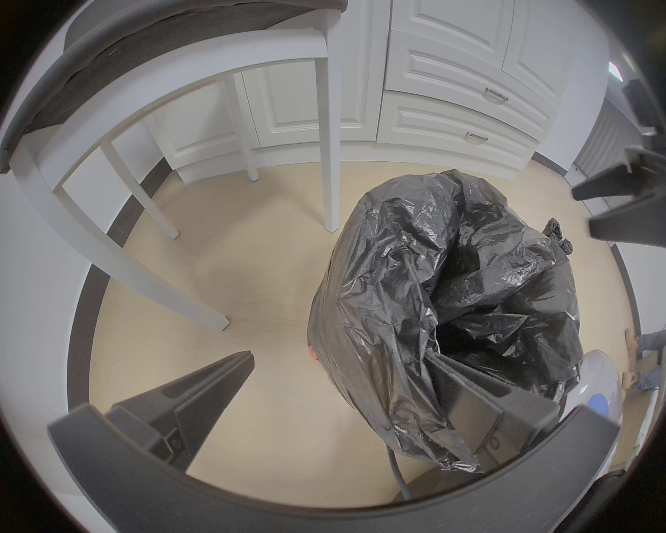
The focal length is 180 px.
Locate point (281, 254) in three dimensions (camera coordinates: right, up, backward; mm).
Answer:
(-120, 31, -413)

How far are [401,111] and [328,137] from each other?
423 mm

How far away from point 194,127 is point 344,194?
574 mm

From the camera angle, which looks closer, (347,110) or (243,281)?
(243,281)

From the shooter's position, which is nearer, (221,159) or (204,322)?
(204,322)

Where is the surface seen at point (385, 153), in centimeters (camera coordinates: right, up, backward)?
(19.9, 42.5, -59.0)

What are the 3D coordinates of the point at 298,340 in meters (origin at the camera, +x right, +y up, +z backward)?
(-0.063, -0.136, -0.318)

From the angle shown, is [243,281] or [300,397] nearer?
[300,397]

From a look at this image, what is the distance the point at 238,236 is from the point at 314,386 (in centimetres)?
40.0

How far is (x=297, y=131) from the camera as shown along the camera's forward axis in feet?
1.634

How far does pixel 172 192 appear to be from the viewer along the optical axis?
58.2 cm

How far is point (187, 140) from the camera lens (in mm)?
443

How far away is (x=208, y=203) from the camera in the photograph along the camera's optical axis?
52.1 centimetres

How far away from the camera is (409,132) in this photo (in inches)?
19.78

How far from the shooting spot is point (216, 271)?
0.393 meters

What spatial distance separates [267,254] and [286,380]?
27.5 centimetres

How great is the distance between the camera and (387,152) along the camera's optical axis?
1.923 feet

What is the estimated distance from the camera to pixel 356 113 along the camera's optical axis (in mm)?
457

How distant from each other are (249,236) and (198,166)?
460 mm

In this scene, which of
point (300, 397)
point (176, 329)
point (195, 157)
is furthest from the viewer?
point (195, 157)

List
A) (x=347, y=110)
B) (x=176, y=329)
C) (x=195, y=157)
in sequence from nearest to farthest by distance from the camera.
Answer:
1. (x=176, y=329)
2. (x=347, y=110)
3. (x=195, y=157)

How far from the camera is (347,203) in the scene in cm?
49.7

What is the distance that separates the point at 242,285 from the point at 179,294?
16.9cm
